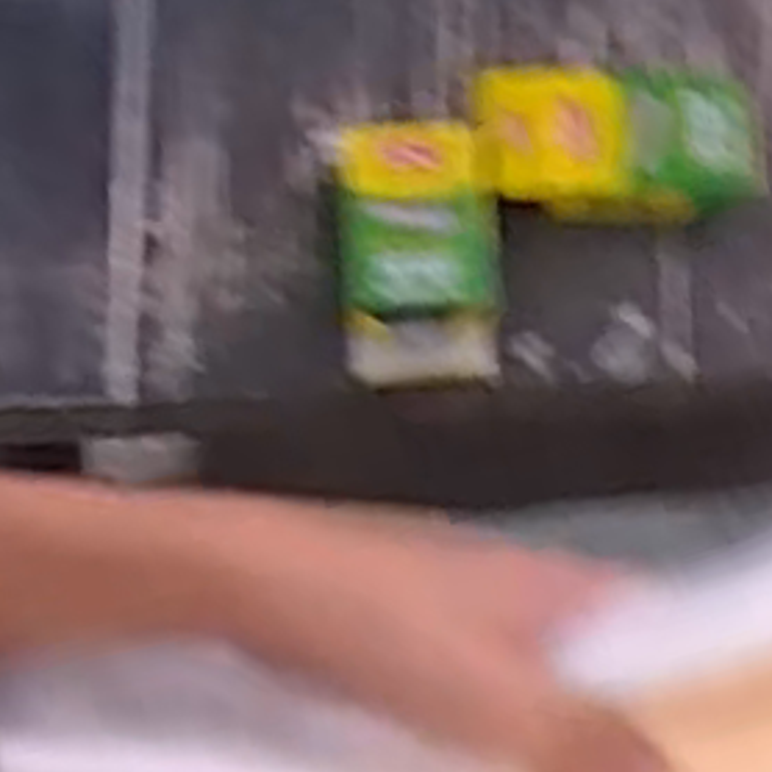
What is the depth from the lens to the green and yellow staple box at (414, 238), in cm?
98.3
